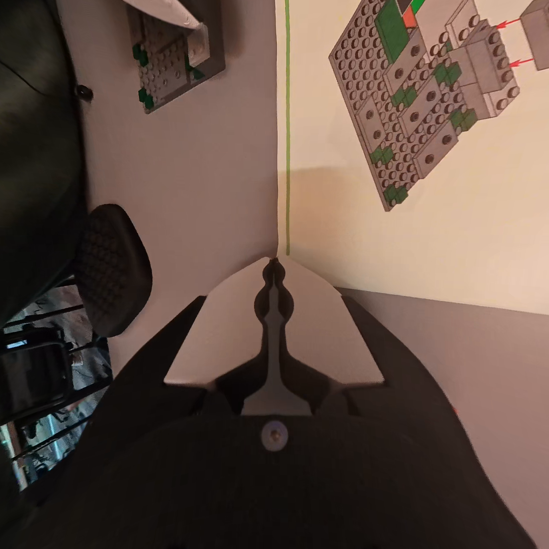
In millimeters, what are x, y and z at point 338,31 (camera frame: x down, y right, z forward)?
(-118, 31, 111)

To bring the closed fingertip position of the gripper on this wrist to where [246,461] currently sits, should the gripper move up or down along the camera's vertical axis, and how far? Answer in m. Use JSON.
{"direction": "down", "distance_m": 0.046}

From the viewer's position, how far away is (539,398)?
0.097 m

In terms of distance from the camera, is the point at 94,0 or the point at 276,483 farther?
the point at 94,0

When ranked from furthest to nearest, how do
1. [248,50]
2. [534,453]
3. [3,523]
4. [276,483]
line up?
[3,523]
[248,50]
[534,453]
[276,483]

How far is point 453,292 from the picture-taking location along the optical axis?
0.345 feet

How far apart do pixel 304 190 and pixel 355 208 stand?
32mm

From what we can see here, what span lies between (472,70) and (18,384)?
2.199 meters

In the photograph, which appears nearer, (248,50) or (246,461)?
(246,461)

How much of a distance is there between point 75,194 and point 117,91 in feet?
0.456

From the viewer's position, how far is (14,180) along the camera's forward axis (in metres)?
0.230

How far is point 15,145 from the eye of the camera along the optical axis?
22.6cm

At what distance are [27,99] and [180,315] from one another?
31.8 centimetres

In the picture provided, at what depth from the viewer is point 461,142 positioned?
0.095 meters

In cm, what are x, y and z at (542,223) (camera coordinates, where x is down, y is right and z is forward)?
(-1.9, 10.1, 8.7)

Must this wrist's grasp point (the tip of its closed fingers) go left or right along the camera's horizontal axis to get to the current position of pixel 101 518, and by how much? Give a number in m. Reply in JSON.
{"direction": "left", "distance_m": 0.029}

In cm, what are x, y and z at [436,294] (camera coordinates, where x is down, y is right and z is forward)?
(0.9, 7.7, 10.9)

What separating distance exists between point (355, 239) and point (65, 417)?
4.312 meters

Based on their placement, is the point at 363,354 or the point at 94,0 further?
the point at 94,0

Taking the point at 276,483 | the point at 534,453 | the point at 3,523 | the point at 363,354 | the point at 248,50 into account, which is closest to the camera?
the point at 276,483

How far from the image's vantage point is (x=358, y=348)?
0.074m

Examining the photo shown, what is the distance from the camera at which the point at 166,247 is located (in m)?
0.225

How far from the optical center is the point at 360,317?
0.281 ft

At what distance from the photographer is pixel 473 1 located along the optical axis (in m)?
0.086

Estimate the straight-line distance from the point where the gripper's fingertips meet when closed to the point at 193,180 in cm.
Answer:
10.5

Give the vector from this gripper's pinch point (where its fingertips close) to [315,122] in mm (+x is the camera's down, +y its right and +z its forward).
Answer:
(-74, 22, -19)

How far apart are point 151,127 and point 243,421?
24.8 centimetres
